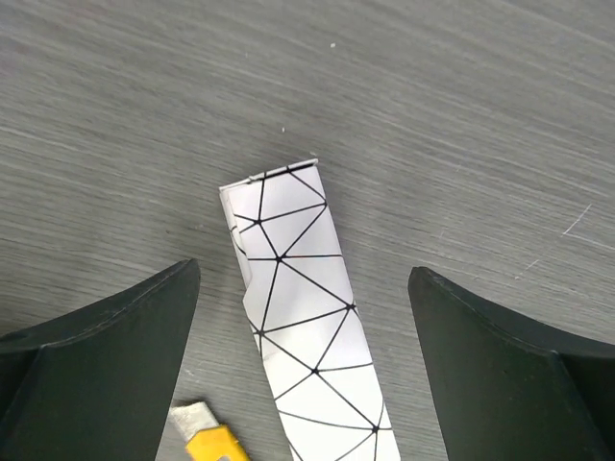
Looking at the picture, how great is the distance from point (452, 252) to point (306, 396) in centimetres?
12.2

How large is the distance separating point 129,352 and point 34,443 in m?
0.03

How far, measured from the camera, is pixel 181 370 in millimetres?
205

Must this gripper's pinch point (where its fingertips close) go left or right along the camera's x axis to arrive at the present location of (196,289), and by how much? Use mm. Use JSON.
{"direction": "left", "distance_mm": 42}

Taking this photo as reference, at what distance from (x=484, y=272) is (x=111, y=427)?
0.21 meters

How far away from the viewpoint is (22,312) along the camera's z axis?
0.19 meters

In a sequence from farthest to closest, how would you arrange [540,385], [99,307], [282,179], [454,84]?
[454,84], [282,179], [99,307], [540,385]

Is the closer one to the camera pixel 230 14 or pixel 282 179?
pixel 282 179

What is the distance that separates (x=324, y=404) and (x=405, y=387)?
2.62 inches

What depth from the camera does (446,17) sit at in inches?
8.99

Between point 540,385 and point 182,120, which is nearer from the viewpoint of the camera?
point 540,385

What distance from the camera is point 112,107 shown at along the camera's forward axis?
7.82 inches

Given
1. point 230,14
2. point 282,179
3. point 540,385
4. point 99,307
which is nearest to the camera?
point 540,385

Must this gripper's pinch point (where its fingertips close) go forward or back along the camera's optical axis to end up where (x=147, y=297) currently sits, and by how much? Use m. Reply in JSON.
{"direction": "back", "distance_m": 0.044}

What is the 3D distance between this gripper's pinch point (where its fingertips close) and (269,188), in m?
0.05

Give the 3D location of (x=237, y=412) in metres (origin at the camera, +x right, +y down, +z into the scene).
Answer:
(-0.040, 0.103, 0.210)

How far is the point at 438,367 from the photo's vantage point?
0.380 feet

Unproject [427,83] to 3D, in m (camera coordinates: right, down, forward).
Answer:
(0.072, -0.089, 0.227)

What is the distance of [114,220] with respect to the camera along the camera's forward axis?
199 millimetres

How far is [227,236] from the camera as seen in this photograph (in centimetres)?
20.9

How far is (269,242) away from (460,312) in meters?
0.10

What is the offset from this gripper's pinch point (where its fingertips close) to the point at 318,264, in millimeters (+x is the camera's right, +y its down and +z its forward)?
(7, -1, 35)

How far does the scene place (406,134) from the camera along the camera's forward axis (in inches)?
8.86

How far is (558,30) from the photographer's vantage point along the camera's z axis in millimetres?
241

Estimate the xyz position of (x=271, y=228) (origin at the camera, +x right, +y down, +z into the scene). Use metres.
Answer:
(-0.018, -0.001, 0.182)

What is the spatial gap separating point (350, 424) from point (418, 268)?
0.313 ft

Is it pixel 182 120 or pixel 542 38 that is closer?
pixel 182 120
